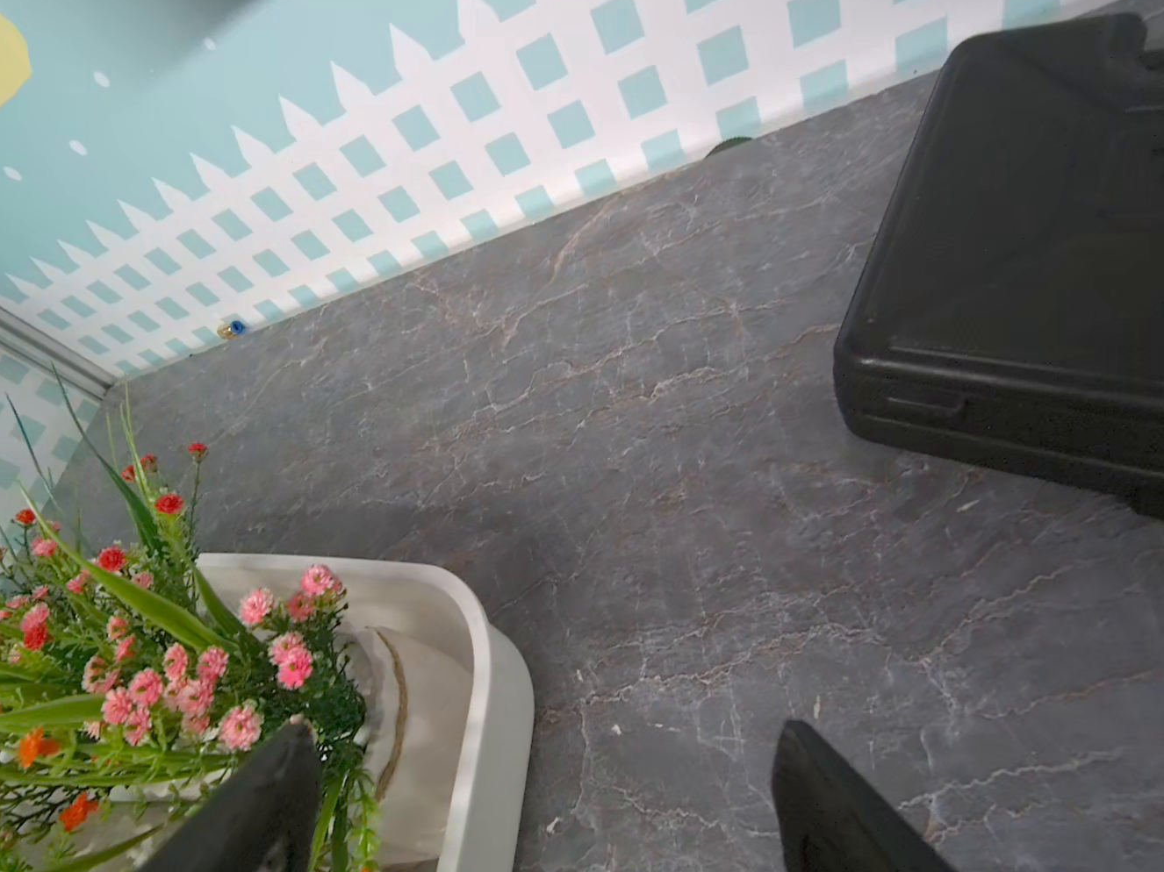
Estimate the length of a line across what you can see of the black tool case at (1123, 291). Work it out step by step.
True size ≈ 18.9 cm
Edges: (1117, 494), (1132, 16)
Apparent size = √((1132 − 1117)² + (494 − 16)²) = 478 px
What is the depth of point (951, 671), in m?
0.220
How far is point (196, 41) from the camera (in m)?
0.455
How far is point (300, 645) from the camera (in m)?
0.186
